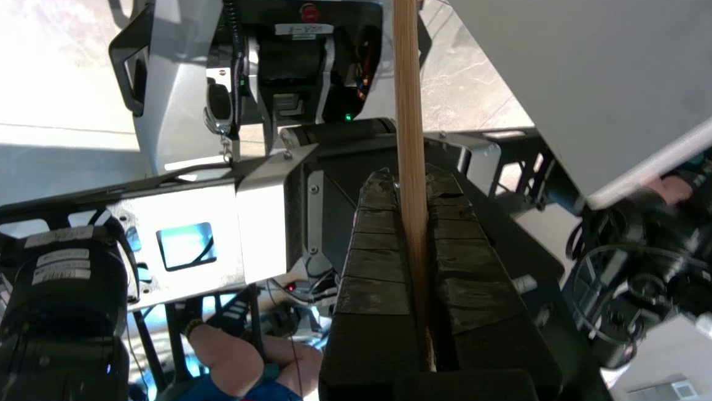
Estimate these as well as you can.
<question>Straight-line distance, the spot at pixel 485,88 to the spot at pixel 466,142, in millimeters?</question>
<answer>It's about 935 millimeters.</answer>
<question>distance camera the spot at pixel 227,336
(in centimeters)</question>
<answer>136.3 centimeters from the camera.</answer>
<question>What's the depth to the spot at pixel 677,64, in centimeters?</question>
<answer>Somewhere near 14.2 centimeters.</answer>
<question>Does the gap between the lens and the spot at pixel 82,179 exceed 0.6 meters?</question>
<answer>yes</answer>
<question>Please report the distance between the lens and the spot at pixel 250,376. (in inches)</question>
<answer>Close to 52.9 inches.</answer>
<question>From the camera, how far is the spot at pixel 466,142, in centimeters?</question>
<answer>54.3 centimeters or so.</answer>
